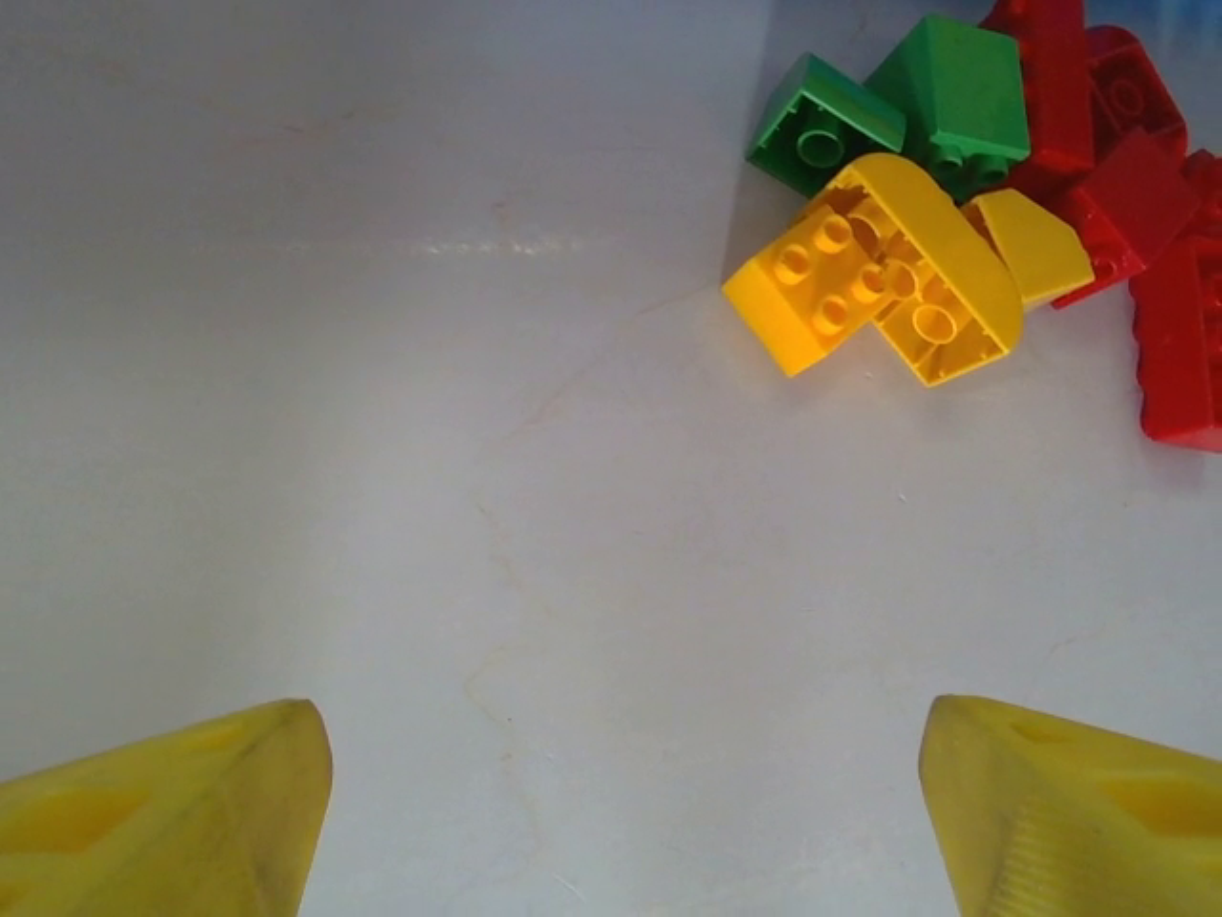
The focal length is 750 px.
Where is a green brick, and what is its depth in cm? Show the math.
Location: (821, 119)
Edges: (793, 187), (859, 86)
Apparent size = sqrt((859 - 793)^2 + (187 - 86)^2) = 121 px
Real size: about 3.2 cm
Distance = focal length * real size / apparent size = 750 * 3.2 / 121 = 19.8 cm
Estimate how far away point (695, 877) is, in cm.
17.3
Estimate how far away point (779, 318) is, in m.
0.195
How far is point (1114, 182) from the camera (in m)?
0.217
